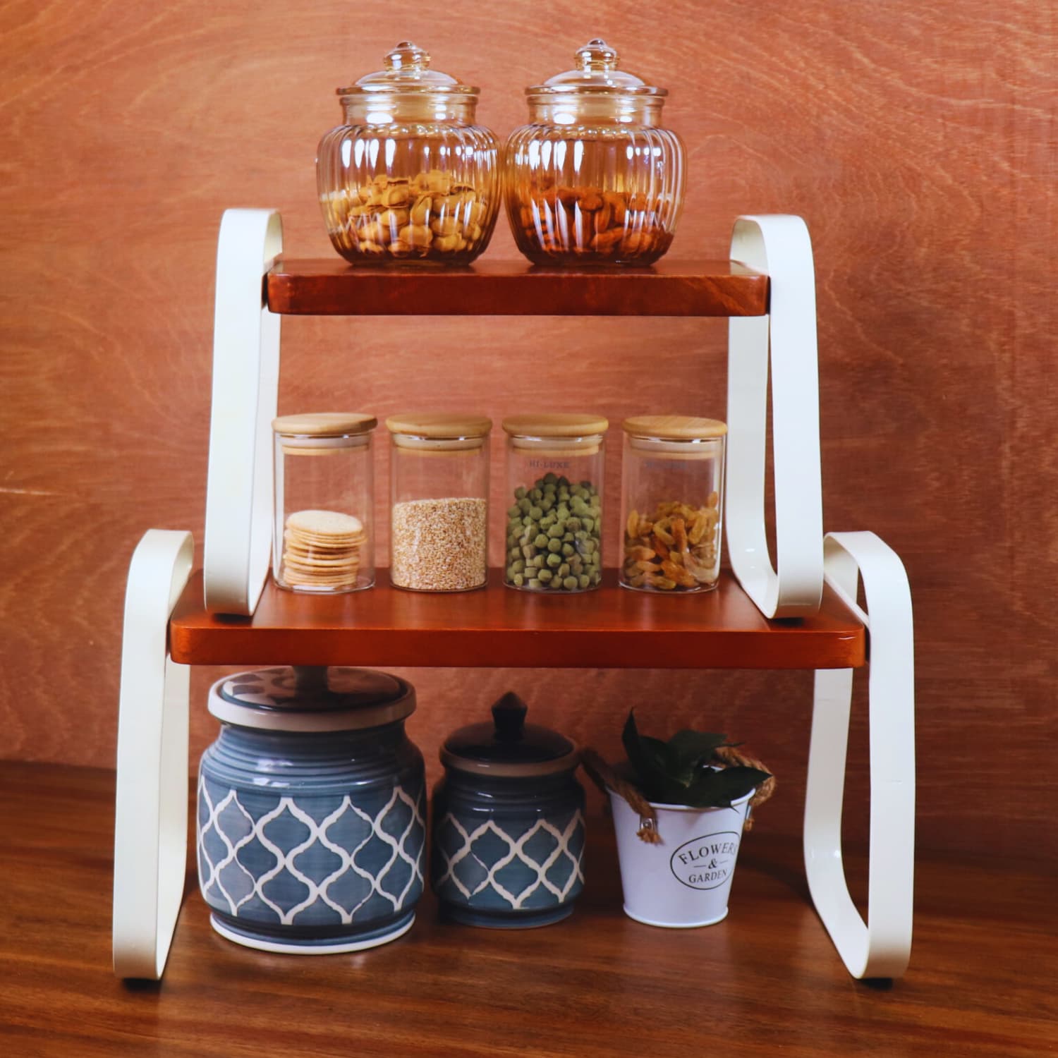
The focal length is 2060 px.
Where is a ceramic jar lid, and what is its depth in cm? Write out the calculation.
Location: (311, 700)
Edges: (209, 700), (412, 700)
Apparent size = 412 - 209 = 203 px
Actual size ~ 13.2 cm
Depth = focal length * actual size / apparent size = 2060 * 13.2 / 203 = 134.0 cm
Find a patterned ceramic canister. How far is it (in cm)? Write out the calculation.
Location: (311, 810)
Edges: (311, 668), (311, 953)
Apparent size = 953 - 668 = 285 px
Actual size ~ 18.2 cm
Depth = focal length * actual size / apparent size = 2060 * 18.2 / 285 = 131.6 cm
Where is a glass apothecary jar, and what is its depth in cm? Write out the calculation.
Location: (594, 168)
Edges: (592, 264), (598, 39)
Apparent size = sqrt((598 - 592)**2 + (264 - 39)**2) = 225 px
Actual size ~ 14.0 cm
Depth = focal length * actual size / apparent size = 2060 * 14.0 / 225 = 128.2 cm
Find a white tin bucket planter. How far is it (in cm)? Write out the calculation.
Location: (678, 861)
Edges: (630, 917), (751, 791)
Apparent size = sqrt((751 - 630)**2 + (917 - 791)**2) = 175 px
Actual size ~ 11.6 cm
Depth = focal length * actual size / apparent size = 2060 * 11.6 / 175 = 136.5 cm
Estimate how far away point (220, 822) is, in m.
1.313
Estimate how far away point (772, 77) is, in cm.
148.0
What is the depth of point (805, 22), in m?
1.471
